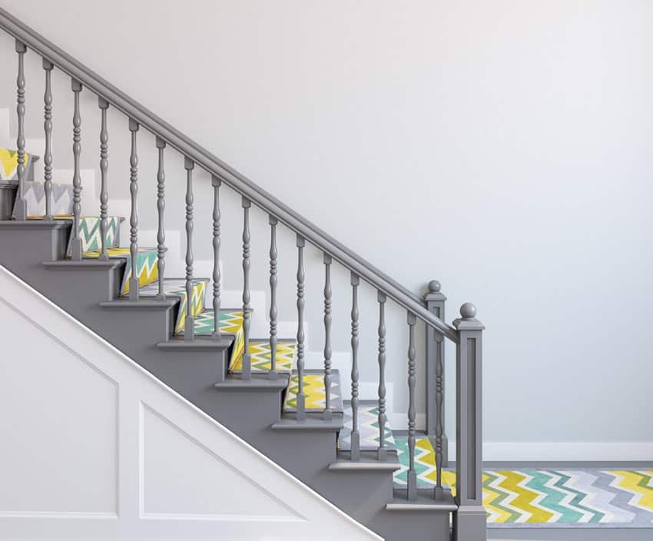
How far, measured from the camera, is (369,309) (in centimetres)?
353

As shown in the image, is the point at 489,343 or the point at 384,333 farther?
the point at 489,343

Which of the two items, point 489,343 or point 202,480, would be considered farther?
point 489,343

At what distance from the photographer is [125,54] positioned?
11.4 ft

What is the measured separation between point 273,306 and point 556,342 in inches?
70.9

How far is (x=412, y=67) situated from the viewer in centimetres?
343

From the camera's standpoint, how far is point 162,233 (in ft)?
8.32

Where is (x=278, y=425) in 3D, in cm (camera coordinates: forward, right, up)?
(252, -19, -62)

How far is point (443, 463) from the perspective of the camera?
3.27 meters

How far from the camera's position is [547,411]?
3.53 meters

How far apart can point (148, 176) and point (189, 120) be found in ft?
1.27

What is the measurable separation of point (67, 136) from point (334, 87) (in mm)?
1513

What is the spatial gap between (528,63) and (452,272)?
120 centimetres

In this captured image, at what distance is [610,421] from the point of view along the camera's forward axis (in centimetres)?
352

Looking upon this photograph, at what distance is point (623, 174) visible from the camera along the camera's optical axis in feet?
11.4

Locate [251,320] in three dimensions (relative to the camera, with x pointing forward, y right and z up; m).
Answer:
(3.50, -0.41, -0.28)

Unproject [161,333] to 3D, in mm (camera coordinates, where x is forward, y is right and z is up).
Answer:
(2553, -666, -256)

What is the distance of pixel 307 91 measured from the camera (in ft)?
11.3

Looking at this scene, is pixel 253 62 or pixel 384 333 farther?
pixel 253 62

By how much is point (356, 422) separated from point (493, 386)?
1.27m

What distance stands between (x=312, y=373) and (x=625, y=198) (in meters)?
1.97
